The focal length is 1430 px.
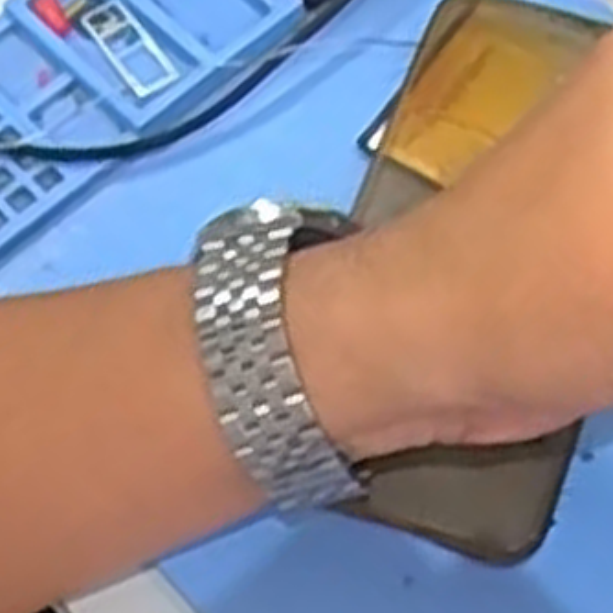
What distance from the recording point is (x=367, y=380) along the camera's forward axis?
0.30 m

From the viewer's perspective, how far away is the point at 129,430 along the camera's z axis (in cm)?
31.7

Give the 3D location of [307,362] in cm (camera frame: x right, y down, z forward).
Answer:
(0.0, 1.2, 30.8)

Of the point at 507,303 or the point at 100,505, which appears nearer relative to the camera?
the point at 507,303

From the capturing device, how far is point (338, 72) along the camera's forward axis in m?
0.45

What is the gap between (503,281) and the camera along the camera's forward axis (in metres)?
0.29

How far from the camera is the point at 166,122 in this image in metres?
0.43

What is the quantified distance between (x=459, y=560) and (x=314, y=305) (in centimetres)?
9.8

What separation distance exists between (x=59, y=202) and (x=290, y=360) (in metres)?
0.14

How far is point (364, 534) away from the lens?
375 millimetres

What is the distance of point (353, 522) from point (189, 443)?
7.2 cm

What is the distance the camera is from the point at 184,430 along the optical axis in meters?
0.32

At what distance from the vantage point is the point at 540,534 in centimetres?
37.4

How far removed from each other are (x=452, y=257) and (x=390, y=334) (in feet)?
0.07

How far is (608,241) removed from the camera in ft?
0.93

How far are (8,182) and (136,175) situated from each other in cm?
3.8

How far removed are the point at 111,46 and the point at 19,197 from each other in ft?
0.20

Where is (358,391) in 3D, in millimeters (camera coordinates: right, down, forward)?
(11, 18, 306)

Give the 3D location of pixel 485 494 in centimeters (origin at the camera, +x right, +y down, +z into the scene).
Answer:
(4.7, 4.9, 37.9)
